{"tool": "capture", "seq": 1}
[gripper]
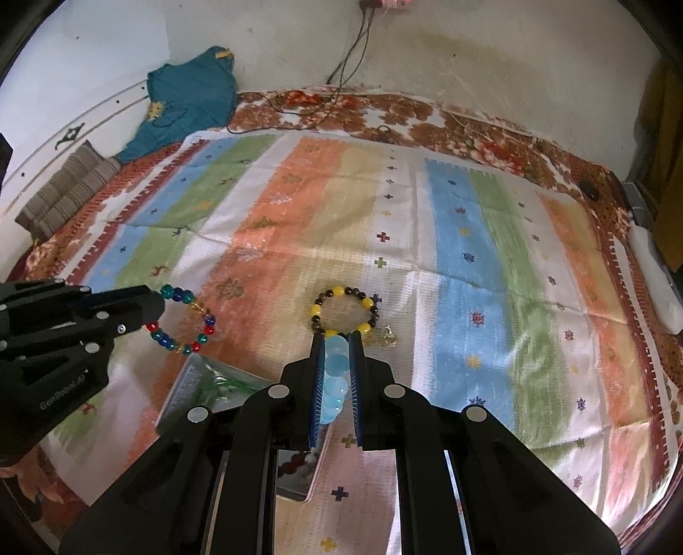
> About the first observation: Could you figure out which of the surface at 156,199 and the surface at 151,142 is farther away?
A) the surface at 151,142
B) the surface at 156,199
A)
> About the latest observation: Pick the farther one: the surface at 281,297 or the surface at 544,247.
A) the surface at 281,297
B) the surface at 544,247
B)
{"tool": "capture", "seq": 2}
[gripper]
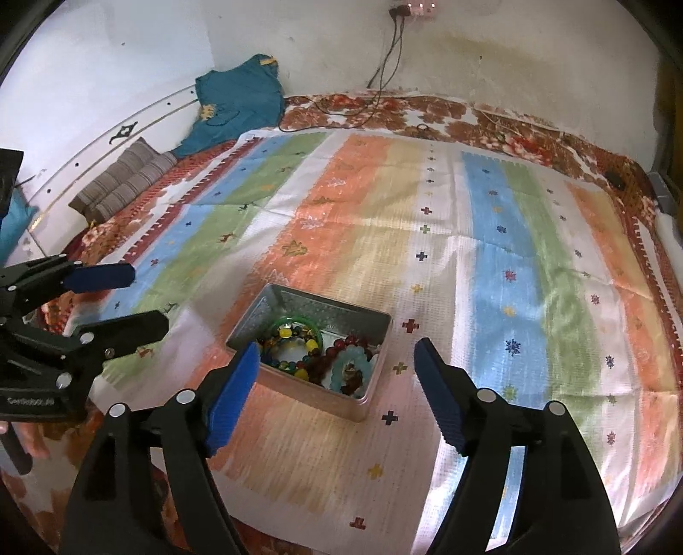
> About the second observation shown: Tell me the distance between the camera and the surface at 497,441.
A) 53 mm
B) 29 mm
A)
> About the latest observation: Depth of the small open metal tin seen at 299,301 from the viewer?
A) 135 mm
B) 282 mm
B)
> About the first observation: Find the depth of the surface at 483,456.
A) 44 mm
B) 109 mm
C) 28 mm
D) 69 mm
A)
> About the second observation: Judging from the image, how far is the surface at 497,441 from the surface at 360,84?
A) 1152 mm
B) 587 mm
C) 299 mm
A)
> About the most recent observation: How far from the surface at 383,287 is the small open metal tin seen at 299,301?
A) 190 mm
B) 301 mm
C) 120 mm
C)
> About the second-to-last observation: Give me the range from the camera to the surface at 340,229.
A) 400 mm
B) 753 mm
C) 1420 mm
A)
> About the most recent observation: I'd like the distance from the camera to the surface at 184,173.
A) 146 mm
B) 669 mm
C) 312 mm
B)
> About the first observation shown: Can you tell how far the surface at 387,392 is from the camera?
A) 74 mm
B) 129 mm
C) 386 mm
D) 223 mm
A)
